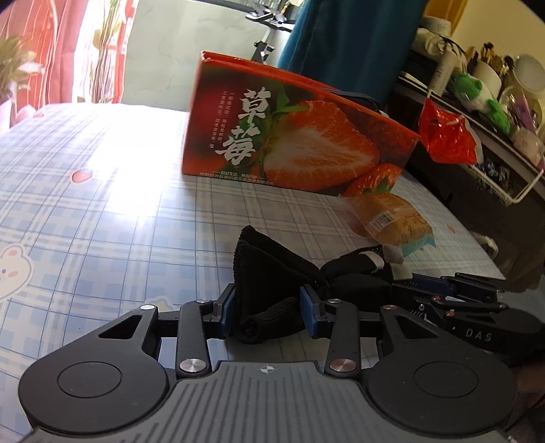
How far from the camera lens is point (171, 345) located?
0.423 ft

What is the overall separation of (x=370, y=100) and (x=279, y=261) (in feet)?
0.947

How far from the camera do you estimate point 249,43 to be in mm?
1672

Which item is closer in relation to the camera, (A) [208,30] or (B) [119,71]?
(B) [119,71]

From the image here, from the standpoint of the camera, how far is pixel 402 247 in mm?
249

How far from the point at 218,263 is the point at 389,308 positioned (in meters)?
0.132

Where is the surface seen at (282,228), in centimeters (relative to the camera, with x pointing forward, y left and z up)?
(25.1, -1.3, 0.1)

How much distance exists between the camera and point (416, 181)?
590 millimetres

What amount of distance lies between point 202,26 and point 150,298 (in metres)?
2.088

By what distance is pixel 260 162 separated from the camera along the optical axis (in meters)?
0.281

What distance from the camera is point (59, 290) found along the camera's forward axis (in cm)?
12.2

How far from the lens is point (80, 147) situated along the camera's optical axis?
0.250m

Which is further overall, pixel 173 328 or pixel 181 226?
pixel 181 226

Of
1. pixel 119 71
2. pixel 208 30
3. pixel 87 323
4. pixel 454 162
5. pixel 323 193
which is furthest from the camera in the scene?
pixel 208 30

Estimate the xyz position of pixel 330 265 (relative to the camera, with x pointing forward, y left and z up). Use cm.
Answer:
(17.9, -4.5, -2.6)

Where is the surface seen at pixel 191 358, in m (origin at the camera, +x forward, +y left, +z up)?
(0.063, 0.022, -0.036)

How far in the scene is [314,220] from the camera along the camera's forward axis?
0.923 feet

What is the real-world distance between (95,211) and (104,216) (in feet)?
0.038

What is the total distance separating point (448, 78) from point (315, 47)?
1.268ft

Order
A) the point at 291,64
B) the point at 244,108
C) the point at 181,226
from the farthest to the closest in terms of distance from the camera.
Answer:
the point at 291,64
the point at 244,108
the point at 181,226

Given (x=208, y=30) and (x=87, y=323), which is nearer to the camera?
(x=87, y=323)

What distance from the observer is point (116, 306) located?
13.4 cm

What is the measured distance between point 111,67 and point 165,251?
2.744 ft
